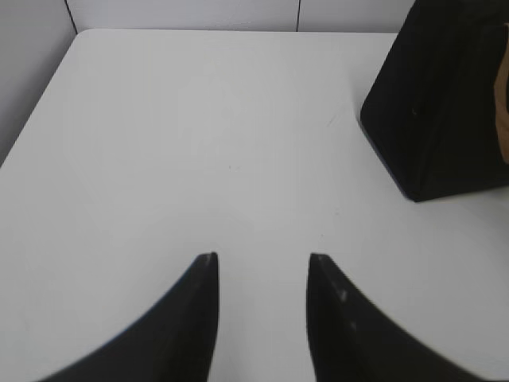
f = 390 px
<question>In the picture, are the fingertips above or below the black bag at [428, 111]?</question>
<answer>below</answer>
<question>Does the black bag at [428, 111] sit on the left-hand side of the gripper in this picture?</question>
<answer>no</answer>
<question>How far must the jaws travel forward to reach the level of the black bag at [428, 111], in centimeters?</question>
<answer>30.2 cm</answer>
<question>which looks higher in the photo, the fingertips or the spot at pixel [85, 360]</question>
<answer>the fingertips</answer>
